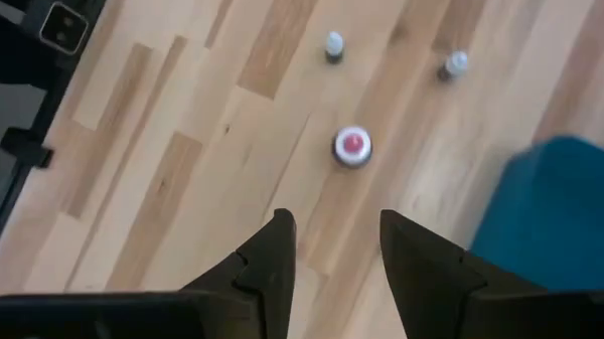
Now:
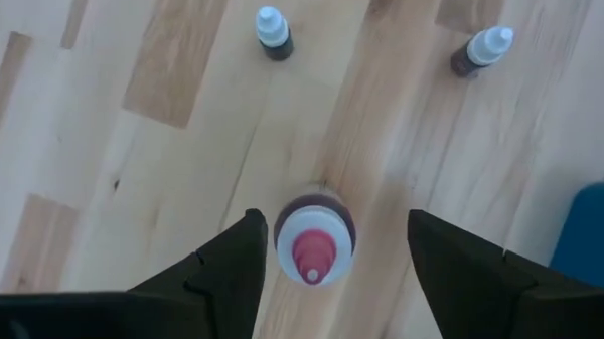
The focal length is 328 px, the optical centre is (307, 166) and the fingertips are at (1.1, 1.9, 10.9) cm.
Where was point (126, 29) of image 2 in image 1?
[243, 40]
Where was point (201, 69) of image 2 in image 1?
[286, 67]
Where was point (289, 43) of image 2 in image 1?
[342, 54]
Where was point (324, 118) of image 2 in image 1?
[357, 101]
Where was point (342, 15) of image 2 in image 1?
[374, 41]
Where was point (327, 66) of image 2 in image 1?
[362, 70]
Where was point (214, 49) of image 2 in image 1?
[296, 55]
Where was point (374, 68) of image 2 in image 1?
[390, 74]
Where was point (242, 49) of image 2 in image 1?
[312, 56]
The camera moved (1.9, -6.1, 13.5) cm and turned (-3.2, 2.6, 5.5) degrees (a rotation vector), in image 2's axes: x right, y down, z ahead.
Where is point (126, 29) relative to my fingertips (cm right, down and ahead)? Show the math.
Same point in image 1: (243, 40)
Lens distortion: small
Corrected for the turn = (243, 40) rotated by (3.2, -2.6, -5.5) degrees = (213, 25)
Disparity in x = 213 − 126 = 87 px
Pixels from centre = 213 − 307 = -94 px
Depth = (focal length × move right − pixels from centre × move ahead) ÷ disparity = (328 × 1.9 − (-94) × 13.5) ÷ 87 = (623.2 − (-1269)) ÷ 87 = 1892.2 ÷ 87 = 21.7 cm
Right of the camera ≈ -12.1 cm
Down from the camera ≈ -9.2 cm
Offset = (right, down, depth) − fingertips = (-12.1, -9.2, 21.7) − (1.1, 1.9, 10.9) = (-13.2, -11.1, 10.8) cm
Between the fingers? no
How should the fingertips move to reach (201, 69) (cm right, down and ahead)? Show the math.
Same point in image 1: (286, 67)
Lens distortion: small
Corrected for the turn = (286, 67) rotated by (3.2, -2.6, -5.5) degrees = (260, 49)
Disparity in x = 260 − 201 = 59 px
Pixels from centre = 260 − 307 = -47 px
Depth = (focal length × move right − pixels from centre × move ahead) ÷ disparity = (328 × 1.9 − (-47) × 13.5) ÷ 59 = (623.2 − (-634.5)) ÷ 59 = 1257.7 ÷ 59 = 21.3 cm
Right of the camera = (x − centre x) × depth ÷ focal length = (201 − 307) × 21.3 ÷ 328 = -6.9 cm
Down from the camera = (y − centre y) × depth ÷ focal length = (69 − 166) × 21.3 ÷ 328 = -6.3 cm
Offset = (right, down, depth) − fingertips = (-6.9, -6.3, 21.3) − (1.1, 1.9, 10.9) = (-8.0, -8.2, 10.4) cm
Between the fingers? no
